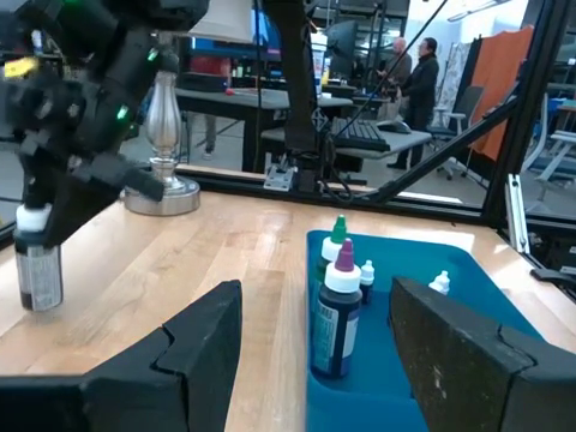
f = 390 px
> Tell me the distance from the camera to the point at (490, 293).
The depth is 37.8 centimeters.
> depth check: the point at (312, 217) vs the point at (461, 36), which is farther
The farther one is the point at (461, 36).
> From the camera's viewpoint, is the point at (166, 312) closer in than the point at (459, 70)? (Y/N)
Y.
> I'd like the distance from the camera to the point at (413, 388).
I'd say 9.1 centimeters.
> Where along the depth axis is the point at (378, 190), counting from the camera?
Looks like 78.4 centimeters.
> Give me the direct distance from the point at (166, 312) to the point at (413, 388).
It's about 33.9 centimeters.
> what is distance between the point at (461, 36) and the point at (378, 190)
Straight line: 430.3 centimeters.
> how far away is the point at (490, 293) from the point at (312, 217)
It comes to 36.4 centimeters.
